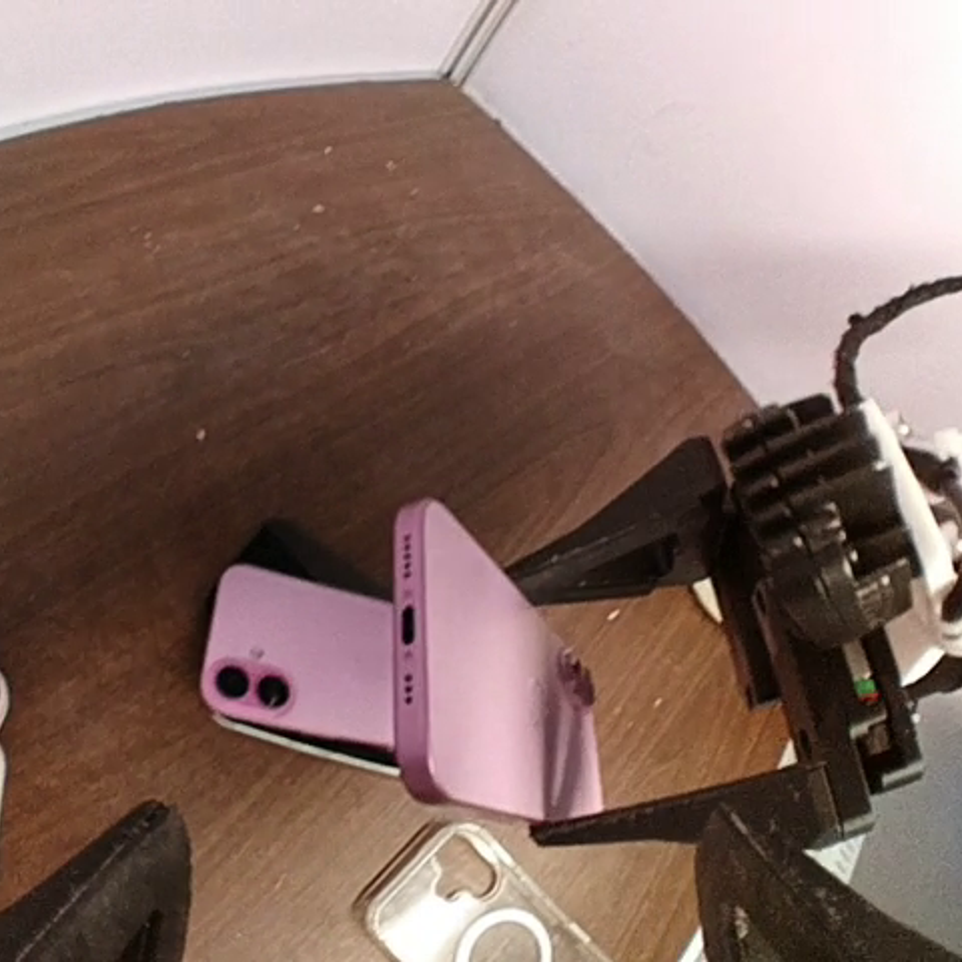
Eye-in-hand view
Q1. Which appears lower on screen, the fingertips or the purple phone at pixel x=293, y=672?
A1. The fingertips are lower in the image.

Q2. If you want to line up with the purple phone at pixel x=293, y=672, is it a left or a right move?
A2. Compared with the jaws, the purple phone at pixel x=293, y=672 is off to the left.

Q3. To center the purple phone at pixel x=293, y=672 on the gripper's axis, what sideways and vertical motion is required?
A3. In the tool frame, pointing the fingers straight at the purple phone at pixel x=293, y=672 calls for a shift of 65 millimeters left and 94 millimeters down.

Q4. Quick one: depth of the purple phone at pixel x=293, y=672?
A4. Relative to the camera, the purple phone at pixel x=293, y=672 sits at a depth of 278 millimeters.

